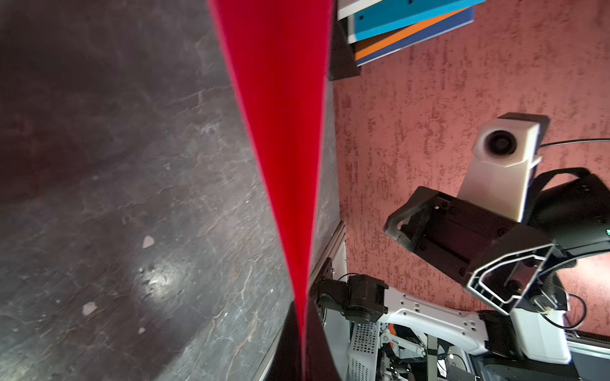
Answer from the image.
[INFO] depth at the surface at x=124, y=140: 15.5 cm.
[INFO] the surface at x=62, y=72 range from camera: 12.6 cm.
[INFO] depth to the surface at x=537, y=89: 52.3 cm.
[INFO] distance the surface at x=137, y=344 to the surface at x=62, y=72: 18.1 cm.
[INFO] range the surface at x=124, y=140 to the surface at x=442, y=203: 28.3 cm.
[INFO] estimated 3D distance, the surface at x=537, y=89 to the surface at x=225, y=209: 76.1 cm.
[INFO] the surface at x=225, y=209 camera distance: 24.8 cm.
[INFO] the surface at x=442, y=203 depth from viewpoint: 21.8 cm.
